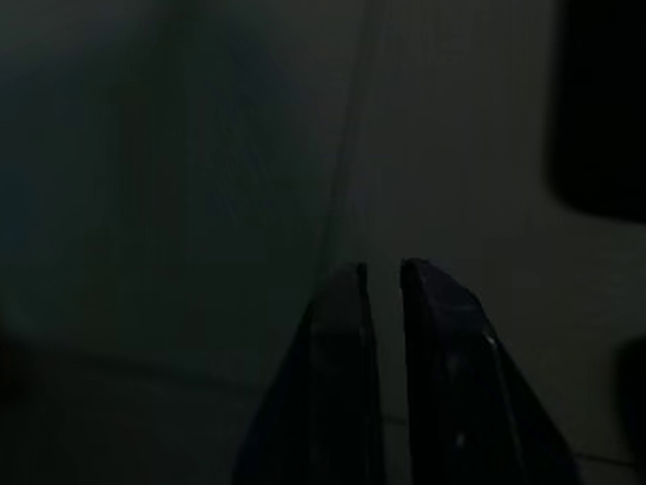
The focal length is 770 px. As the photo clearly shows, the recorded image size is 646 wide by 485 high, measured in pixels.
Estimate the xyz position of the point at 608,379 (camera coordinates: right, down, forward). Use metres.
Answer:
(0.271, 0.129, 0.729)

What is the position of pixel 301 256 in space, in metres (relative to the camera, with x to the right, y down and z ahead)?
(-0.022, 0.014, 0.759)

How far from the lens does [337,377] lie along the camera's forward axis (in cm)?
7.7

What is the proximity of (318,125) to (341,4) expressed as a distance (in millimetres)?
146

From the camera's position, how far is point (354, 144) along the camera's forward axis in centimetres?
79.1

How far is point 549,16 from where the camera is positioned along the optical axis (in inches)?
32.62

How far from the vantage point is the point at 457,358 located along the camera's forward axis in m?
0.085

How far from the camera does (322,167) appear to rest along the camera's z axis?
78.5 centimetres

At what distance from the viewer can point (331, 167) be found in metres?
0.785

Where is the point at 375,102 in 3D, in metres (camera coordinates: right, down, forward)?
(0.056, -0.149, 0.803)

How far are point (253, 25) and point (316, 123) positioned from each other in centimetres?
13.5

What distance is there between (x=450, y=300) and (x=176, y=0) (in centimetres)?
80.9

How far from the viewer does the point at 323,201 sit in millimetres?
775

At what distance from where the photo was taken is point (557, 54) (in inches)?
32.16

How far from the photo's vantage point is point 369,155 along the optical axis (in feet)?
2.584
